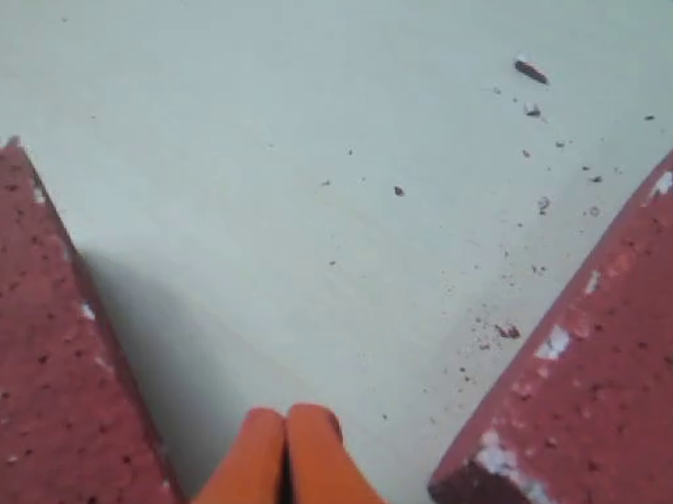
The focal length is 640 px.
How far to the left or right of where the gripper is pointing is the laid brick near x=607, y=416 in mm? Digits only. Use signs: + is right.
58
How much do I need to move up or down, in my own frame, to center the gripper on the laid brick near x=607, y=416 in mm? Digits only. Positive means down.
-8
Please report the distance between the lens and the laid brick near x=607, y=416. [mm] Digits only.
118
